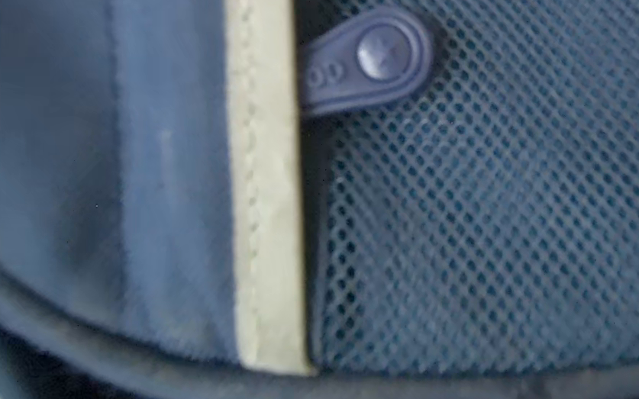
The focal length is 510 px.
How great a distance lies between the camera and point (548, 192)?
73mm

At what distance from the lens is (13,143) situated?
0.284 feet

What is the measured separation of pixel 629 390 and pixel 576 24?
5.2 cm

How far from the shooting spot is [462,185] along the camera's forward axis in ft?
0.250

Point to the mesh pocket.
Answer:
[605, 40]

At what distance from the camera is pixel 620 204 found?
0.070 metres

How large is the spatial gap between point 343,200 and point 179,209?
0.023m

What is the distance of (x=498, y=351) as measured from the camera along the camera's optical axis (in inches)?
3.09

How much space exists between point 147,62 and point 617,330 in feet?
0.255

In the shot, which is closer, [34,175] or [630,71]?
[630,71]

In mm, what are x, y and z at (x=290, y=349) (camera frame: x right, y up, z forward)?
(-3, -20, 87)

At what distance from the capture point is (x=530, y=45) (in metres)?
0.069

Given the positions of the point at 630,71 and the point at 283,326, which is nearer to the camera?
the point at 630,71

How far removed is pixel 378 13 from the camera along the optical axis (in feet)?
0.229

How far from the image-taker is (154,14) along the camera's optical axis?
79mm

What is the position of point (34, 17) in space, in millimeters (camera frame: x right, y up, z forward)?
(-39, 25, 86)

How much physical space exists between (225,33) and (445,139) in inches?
1.34
